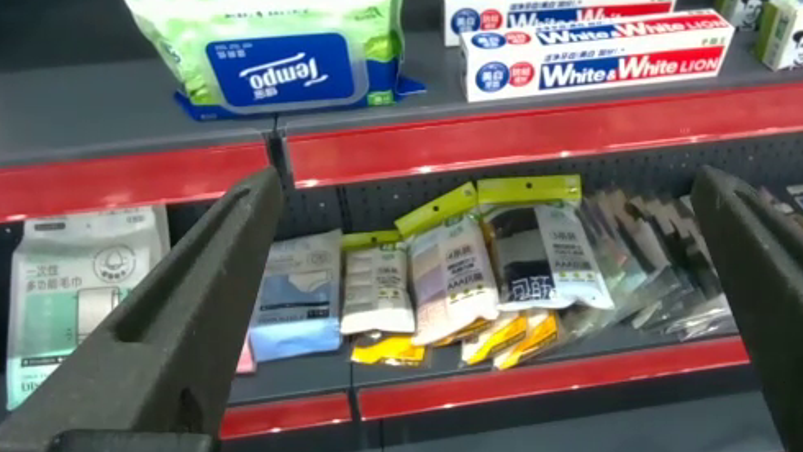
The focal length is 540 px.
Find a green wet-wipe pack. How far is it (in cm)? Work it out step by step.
Pixel: (274, 43)
Edges: (155, 46), (400, 28)
Span in the image = √((400 − 155)² + (46 − 28)²) = 246 px
Real span ≈ 16.5 cm
Depth = focal length × real span ÷ span in the image = 540 × 16.5 ÷ 246 = 36.2 cm
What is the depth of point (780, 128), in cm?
44.9
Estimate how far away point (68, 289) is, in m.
0.70
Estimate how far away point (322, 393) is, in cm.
69.8
